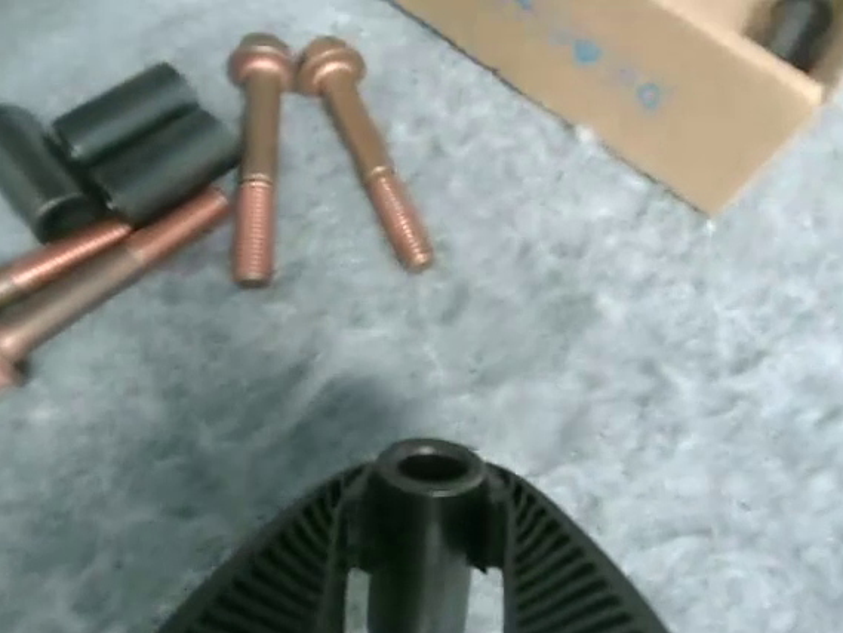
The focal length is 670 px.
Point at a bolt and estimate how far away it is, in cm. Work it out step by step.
Position in the image: (331, 70)
Endpoints: (312, 43), (429, 239)
Span in the image = sqrt((429 - 312)**2 + (239 - 43)**2) = 228 px
True span ~ 6.7 cm
Distance from the camera = focal length * true span / span in the image = 670 * 6.7 / 228 = 19.7 cm
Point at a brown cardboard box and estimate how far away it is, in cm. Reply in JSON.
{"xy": [670, 80], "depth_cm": 18.2}
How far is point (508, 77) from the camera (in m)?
0.214
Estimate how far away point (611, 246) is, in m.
0.199
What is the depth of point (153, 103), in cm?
17.5
